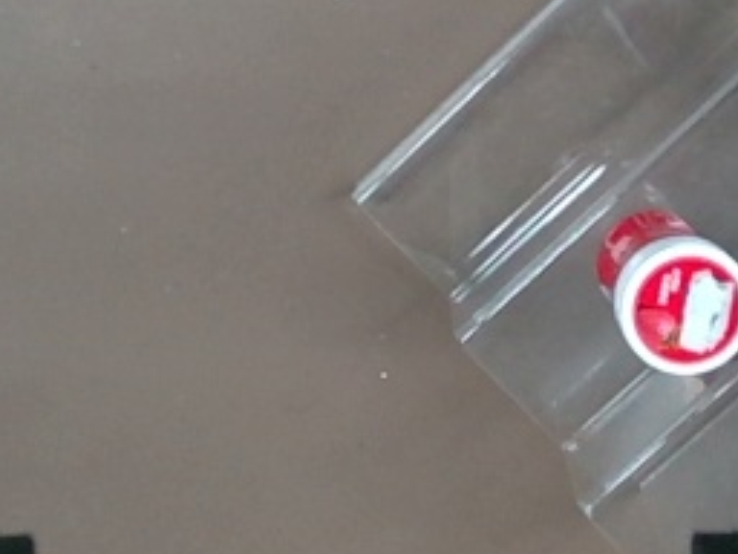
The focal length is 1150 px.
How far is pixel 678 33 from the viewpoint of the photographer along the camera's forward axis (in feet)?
1.872

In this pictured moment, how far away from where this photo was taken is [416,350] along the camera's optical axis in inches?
24.69

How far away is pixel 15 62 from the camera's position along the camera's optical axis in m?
0.607

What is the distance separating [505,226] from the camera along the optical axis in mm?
602

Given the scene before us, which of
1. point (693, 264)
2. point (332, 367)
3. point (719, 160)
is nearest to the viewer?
point (693, 264)

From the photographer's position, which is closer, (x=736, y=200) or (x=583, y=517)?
(x=736, y=200)

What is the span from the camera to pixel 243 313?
63.1 centimetres

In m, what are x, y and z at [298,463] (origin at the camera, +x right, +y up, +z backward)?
(-0.038, -0.101, -0.649)

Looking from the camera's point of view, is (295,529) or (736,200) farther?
(295,529)

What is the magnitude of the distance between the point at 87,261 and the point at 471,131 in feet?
0.717

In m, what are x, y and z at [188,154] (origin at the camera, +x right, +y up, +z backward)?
(-0.095, 0.066, -0.612)

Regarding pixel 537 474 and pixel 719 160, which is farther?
pixel 537 474

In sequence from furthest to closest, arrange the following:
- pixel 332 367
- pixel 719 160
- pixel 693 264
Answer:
pixel 332 367 > pixel 719 160 > pixel 693 264

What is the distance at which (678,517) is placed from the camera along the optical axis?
56.1 centimetres

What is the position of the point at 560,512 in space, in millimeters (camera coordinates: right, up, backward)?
(106, -129, -643)

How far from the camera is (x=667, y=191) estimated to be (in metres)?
0.586

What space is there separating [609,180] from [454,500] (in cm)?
19.9

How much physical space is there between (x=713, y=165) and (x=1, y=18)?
1.248 feet

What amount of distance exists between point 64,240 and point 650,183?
12.32 inches

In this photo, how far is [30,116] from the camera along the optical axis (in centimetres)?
61.3

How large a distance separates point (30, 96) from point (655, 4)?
0.331m

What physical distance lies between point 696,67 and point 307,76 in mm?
203

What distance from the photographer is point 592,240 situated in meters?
0.582
